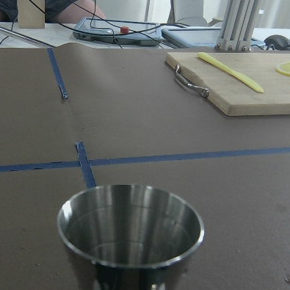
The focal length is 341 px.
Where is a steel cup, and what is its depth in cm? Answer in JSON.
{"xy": [131, 247], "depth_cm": 18.7}
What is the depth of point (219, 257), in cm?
25.4
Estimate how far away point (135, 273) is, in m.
0.14
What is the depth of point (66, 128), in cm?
40.7
